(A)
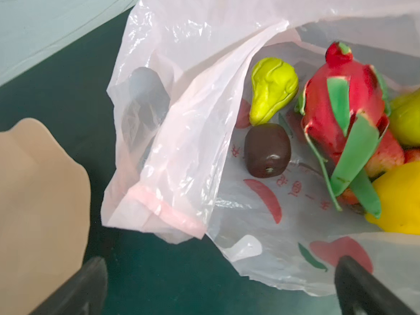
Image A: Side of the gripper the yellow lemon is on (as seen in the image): right
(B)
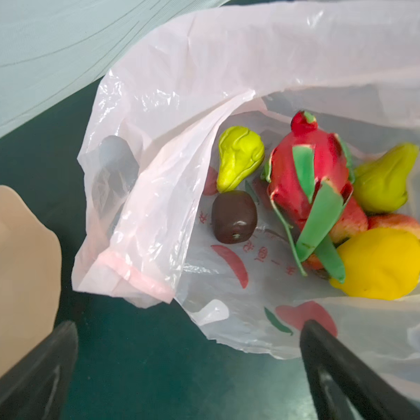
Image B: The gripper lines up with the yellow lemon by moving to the right.
